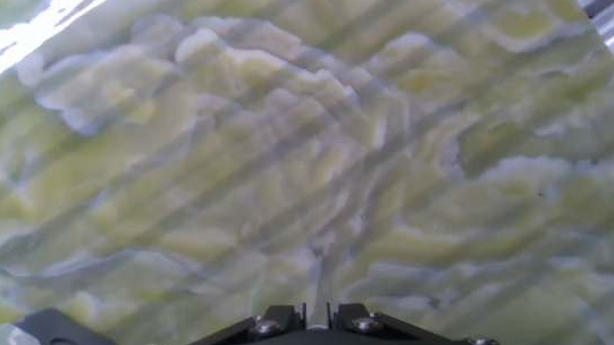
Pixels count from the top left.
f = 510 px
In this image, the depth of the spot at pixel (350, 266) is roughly 328 mm.
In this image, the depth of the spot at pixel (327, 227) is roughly 329 mm.
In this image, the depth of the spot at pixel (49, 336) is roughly 298 mm.
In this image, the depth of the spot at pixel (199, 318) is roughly 330 mm.
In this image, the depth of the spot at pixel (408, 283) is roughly 326 mm.
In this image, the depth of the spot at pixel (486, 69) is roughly 328 mm.
